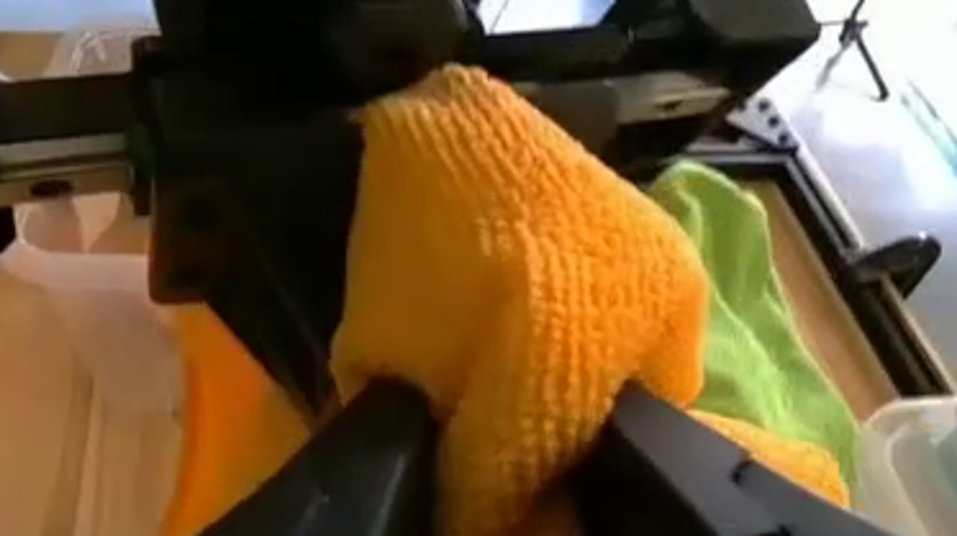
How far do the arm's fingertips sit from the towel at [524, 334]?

Looks like 24mm.

